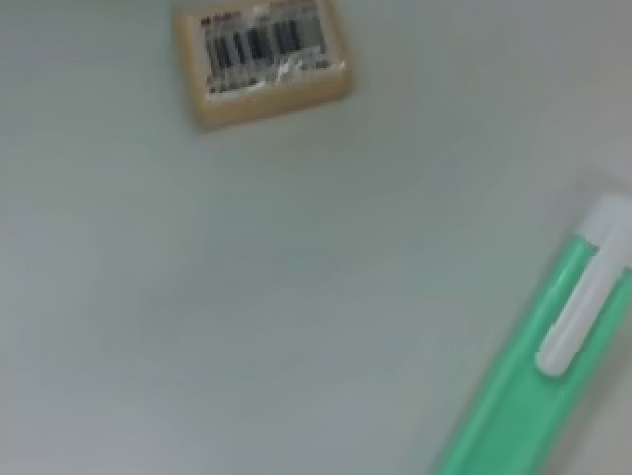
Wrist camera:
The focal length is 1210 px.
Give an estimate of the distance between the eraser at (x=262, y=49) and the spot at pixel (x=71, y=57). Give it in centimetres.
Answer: 4.0
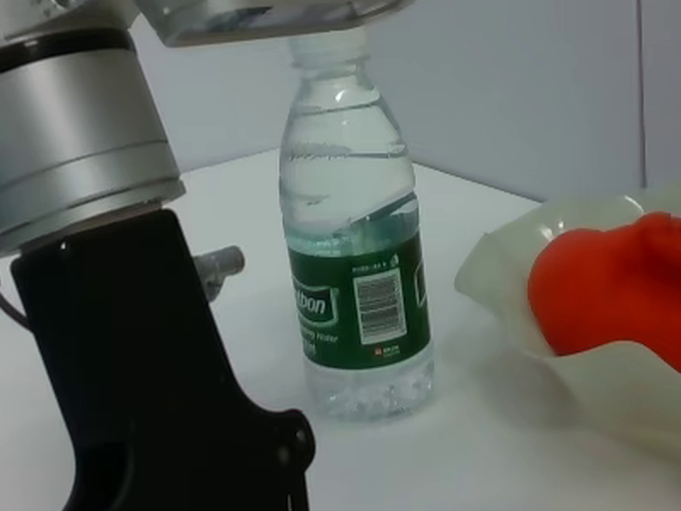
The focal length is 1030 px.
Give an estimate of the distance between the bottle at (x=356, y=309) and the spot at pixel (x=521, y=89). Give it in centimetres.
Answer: 31.3
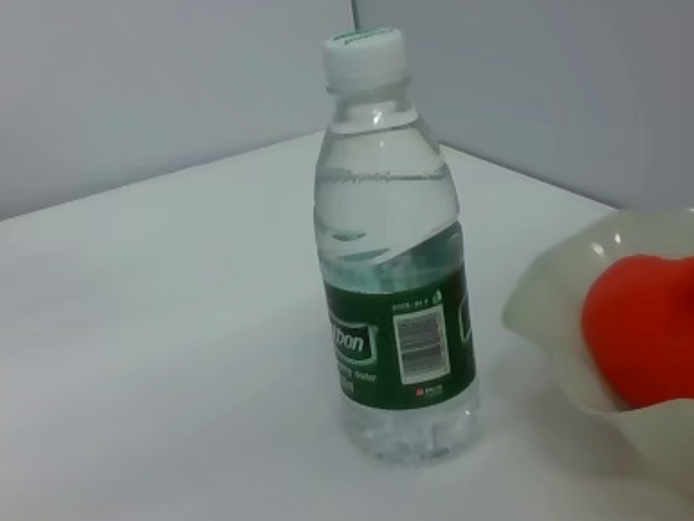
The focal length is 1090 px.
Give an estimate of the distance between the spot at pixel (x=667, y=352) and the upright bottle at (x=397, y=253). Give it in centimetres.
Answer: 11.6
